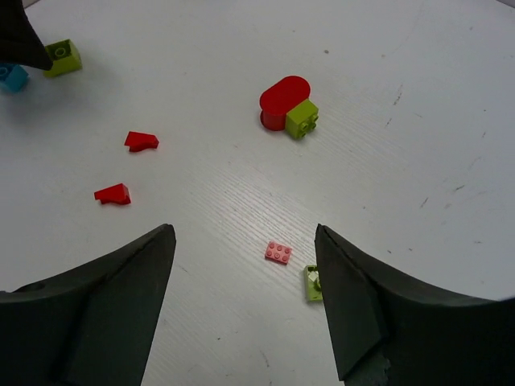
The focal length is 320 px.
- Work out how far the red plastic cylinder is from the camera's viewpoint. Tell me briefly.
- The range from the camera to the red plastic cylinder is 35.6 cm.
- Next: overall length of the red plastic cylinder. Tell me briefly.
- The maximum extent of the red plastic cylinder is roughly 6.8 cm.
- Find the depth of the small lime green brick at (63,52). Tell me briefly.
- The small lime green brick at (63,52) sits 40.9 cm from the camera.
